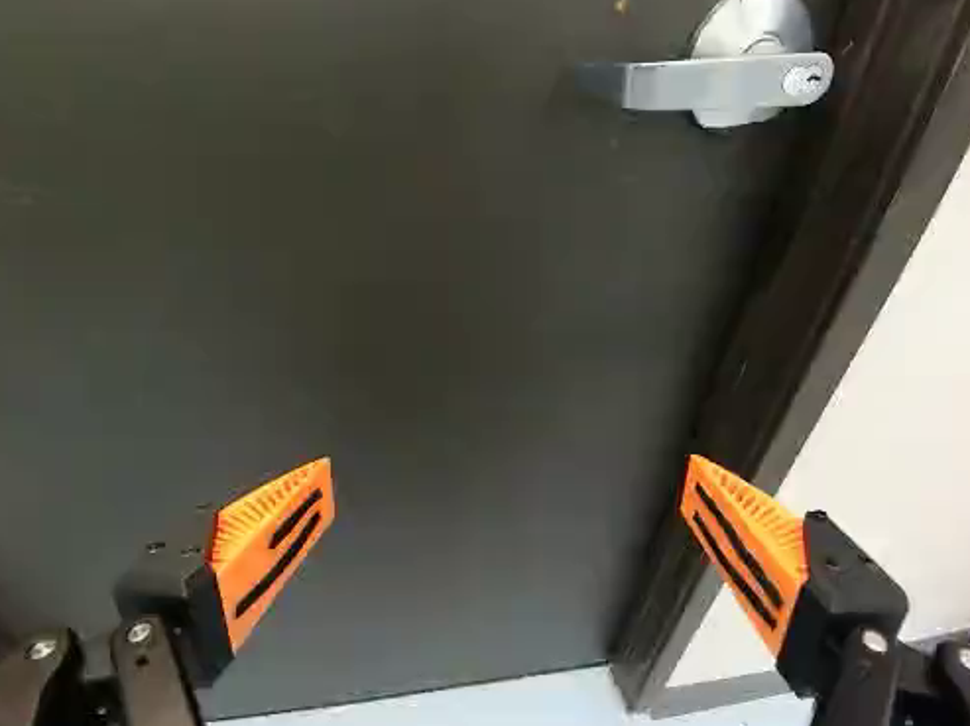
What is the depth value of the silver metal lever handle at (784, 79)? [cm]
26.2cm, roughly.
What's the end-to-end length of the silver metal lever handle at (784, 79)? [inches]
5.4in end to end.
